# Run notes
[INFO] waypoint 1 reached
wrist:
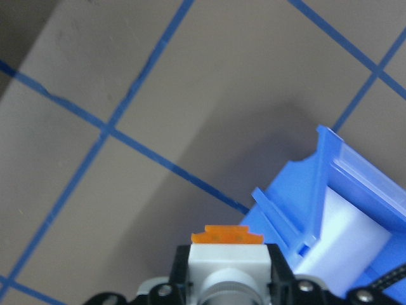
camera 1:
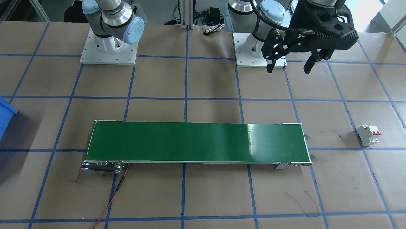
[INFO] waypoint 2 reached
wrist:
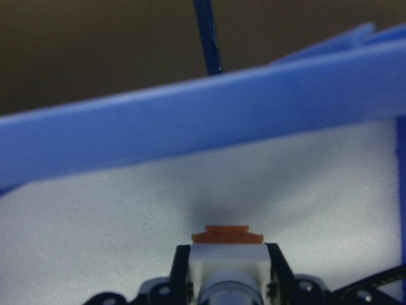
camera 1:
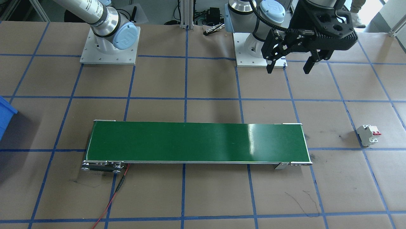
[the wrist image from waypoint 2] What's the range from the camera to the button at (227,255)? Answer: 5.3 inches
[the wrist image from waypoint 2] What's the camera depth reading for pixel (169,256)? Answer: 8.6 inches
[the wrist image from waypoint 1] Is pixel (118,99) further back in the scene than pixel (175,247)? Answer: No
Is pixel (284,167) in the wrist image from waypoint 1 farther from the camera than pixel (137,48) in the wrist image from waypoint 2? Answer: Yes
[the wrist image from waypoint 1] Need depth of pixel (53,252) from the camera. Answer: 15.1 inches
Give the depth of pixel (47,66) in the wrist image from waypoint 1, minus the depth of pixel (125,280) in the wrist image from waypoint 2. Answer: 4.2 inches
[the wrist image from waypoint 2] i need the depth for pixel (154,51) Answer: 7.6 inches
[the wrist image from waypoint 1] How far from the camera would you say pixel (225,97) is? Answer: 14.4 inches
